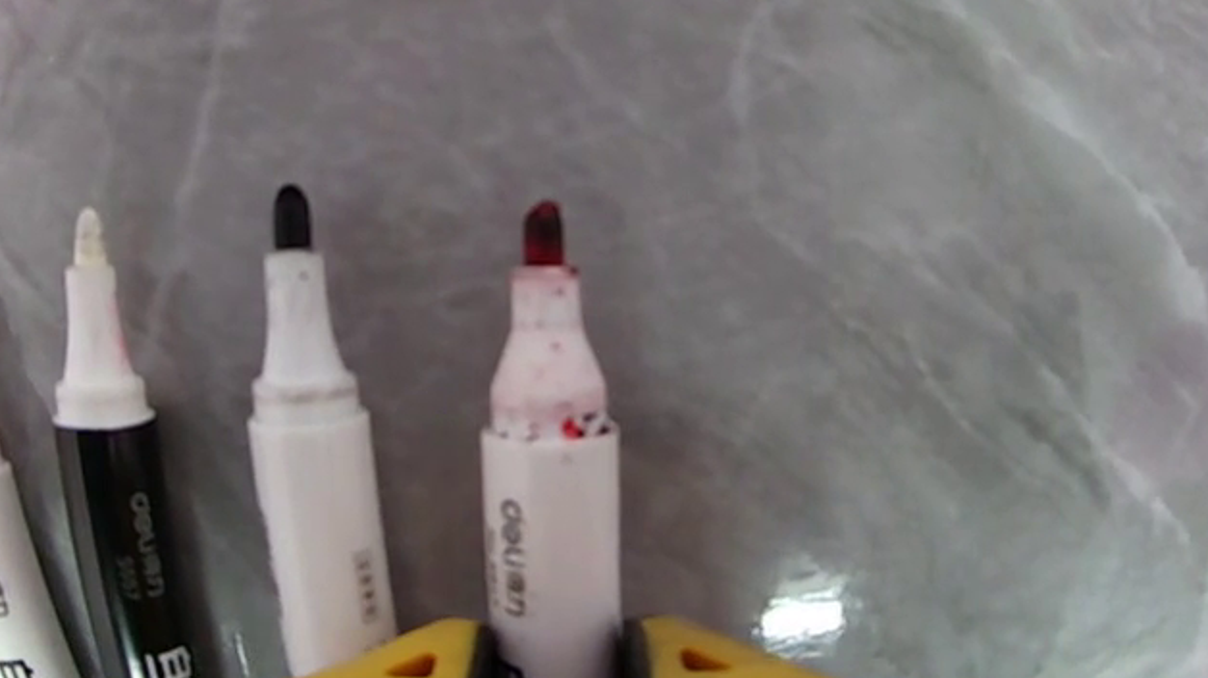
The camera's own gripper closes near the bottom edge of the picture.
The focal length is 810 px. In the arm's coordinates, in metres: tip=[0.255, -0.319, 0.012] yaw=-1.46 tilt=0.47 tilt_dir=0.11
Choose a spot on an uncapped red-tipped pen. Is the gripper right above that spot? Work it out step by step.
Uncapped red-tipped pen: at (550, 472)
Spot straight below the gripper: (584, 646)
Offset right in the picture ≈ -0.004 m
Offset up in the picture ≈ 0.026 m
Picture right, in the arm's axes = (cos(yaw), sin(yaw)) = (cos(-1.46), sin(-1.46)) = (0.111, -0.994)
Picture up, in the arm's axes = (-sin(yaw), cos(yaw)) = (0.994, 0.111)
Move = offset right * picture right + offset up * picture up = -0.004 * (0.111, -0.994) + 0.026 * (0.994, 0.111) = (0.025, 0.007) m
Target = tip + move = (0.255, -0.319) + (0.025, 0.007) = (0.280, -0.312) m
Length of the move = sqrt(0.025^2 + 0.007^2) = 0.026 m
Lined up (within 0.02 m)? 0.026 >= 0.02, so no
